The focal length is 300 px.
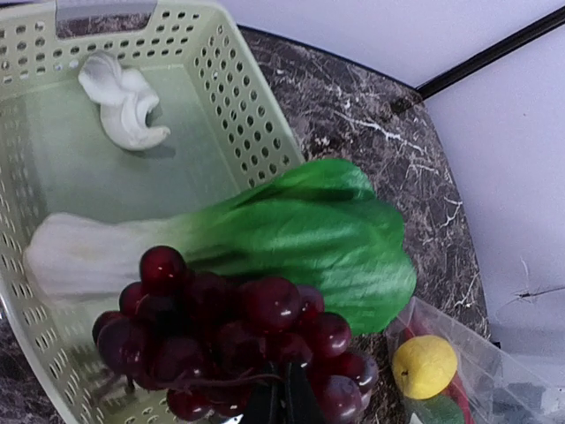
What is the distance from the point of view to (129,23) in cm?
19.0

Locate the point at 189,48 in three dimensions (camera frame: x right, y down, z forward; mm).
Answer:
(-83, -159, 256)

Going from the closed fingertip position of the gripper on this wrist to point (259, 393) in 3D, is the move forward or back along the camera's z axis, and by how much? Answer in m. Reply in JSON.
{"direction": "back", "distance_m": 0.022}

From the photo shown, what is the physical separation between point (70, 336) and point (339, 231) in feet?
0.618

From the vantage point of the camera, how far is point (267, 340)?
0.099 meters

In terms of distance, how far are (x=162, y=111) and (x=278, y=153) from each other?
11.6 cm

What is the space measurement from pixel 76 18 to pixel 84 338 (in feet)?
0.744

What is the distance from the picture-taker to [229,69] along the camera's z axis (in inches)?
9.36

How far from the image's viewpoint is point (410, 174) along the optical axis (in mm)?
497

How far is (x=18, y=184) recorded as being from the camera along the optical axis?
16.5 cm

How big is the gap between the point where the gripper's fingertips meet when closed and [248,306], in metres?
0.027

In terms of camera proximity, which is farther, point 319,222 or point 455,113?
point 455,113

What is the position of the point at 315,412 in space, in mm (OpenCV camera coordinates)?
(10, 48, 62)

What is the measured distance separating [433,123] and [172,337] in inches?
32.87

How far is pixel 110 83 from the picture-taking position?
18.5 cm

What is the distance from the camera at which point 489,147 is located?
0.613m

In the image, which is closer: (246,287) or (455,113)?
(246,287)

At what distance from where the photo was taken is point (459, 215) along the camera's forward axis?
599 millimetres

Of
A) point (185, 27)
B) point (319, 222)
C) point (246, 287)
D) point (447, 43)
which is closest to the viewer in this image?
point (246, 287)

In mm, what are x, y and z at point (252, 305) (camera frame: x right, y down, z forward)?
(-8, 33, 104)

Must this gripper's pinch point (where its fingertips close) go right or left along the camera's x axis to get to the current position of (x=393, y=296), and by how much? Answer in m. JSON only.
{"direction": "right", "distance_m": 0.066}

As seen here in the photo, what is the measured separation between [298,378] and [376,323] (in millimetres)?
109

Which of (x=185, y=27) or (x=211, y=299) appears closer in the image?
(x=211, y=299)

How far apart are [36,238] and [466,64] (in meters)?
0.878

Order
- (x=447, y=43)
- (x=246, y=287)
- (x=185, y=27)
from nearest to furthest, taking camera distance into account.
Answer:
(x=246, y=287) → (x=185, y=27) → (x=447, y=43)

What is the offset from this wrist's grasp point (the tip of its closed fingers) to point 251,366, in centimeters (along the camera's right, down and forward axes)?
(-1.0, -0.3, 0.1)

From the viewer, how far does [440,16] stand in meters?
0.433
